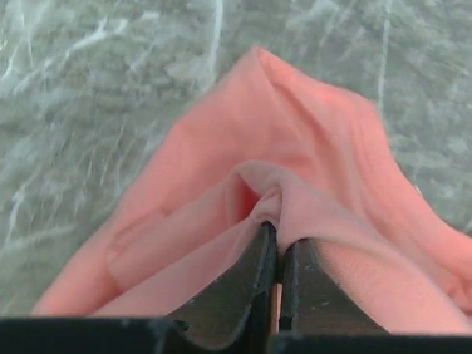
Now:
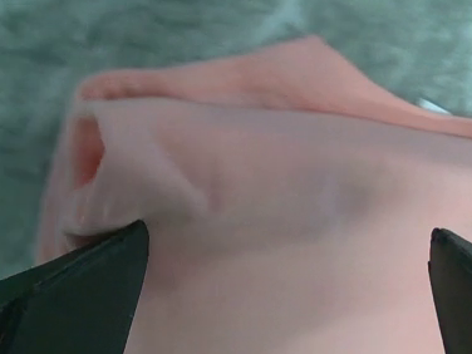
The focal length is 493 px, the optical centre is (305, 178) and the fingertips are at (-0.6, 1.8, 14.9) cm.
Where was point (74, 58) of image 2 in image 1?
[34, 130]
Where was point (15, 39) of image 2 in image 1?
out of view
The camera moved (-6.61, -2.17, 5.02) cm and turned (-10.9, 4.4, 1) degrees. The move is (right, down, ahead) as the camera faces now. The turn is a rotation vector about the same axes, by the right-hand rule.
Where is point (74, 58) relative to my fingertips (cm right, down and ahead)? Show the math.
In image 1: (34, 130)
Lens distortion: small
Without the rotation = (34, 130) rotated by (10.9, -4.4, -1) degrees = (-31, 33)
Parallax in x = -31 - 74 = -105 px
Pixels from centre = -31 - 305 = -336 px
Depth = (focal length * move right - pixels from centre * move ahead) / parallax = (493 * (-6.61) - (-336) * 5.02) / (-105) = (-3258.73 - (-1686.72)) / (-105) = -1572.01 / (-105) = 15.0 cm
Right of the camera = (x - centre x) * depth / focal length = (74 - 305) * 15.0 / 493 = -7.0 cm
Down from the camera = (y - centre y) * depth / focal length = (58 - 178) * 15.0 / 493 = -3.7 cm
Offset = (right, down, depth) - fingertips = (-7.0, -3.7, 15.0) - (-0.6, 1.8, 14.9) = (-6.4, -5.5, 0.1) cm
Between the fingers? no
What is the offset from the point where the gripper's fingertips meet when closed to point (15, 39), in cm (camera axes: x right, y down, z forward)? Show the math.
In image 1: out of view, so can't triangulate
Depth: about 13.6 cm
Right of the camera = (x - centre x) * depth / focal length = (15 - 305) * 13.6 / 493 = -8.0 cm
Down from the camera = (y - centre y) * depth / focal length = (39 - 178) * 13.6 / 493 = -3.8 cm
Offset = (right, down, depth) - fingertips = (-8.0, -3.8, 13.6) - (-0.6, 1.8, 14.9) = (-7.4, -5.6, -1.3) cm
Between the fingers? no
